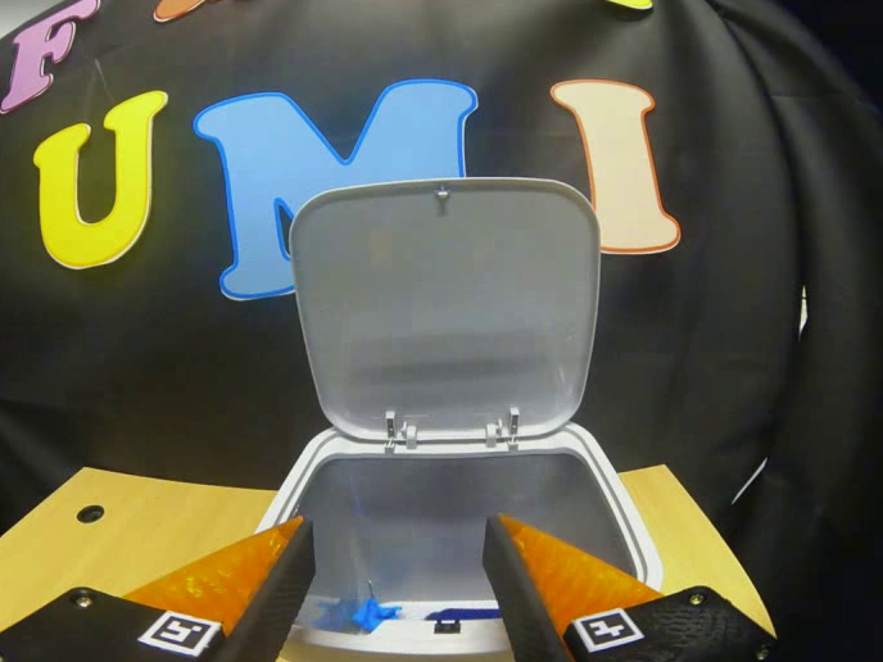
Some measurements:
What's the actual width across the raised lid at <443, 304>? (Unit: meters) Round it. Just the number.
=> 0.20
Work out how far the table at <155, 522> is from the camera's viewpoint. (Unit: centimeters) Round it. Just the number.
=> 50
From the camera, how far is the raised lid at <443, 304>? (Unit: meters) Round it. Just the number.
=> 0.26
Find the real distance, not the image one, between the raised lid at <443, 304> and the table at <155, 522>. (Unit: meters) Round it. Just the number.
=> 0.58
